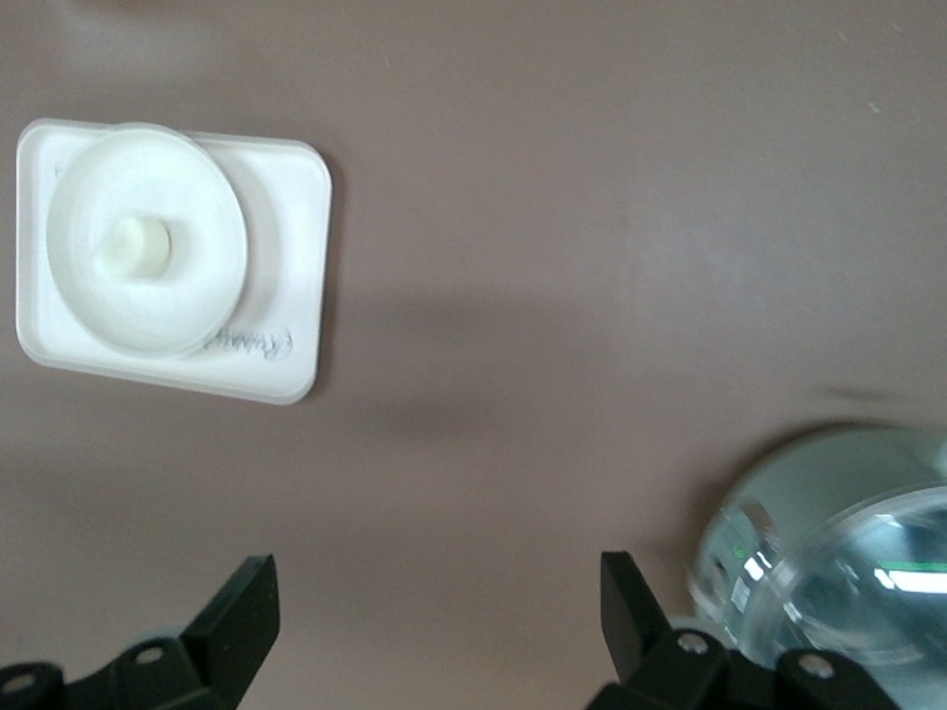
### Shift the hand to face the tray @ (280, 370): how much over and up or down?
0.160 metres to the left, 0.008 metres up

### Shift the hand to face the bun @ (144, 244): how much over and up or down?
0.264 metres to the left, 0.117 metres up

### From the tips of the fingers, how far forward along the approach axis is the tray @ (280, 370)?
0.348 metres

### Approach-axis distance from fingertips to the bun @ (144, 244), please.
0.330 metres

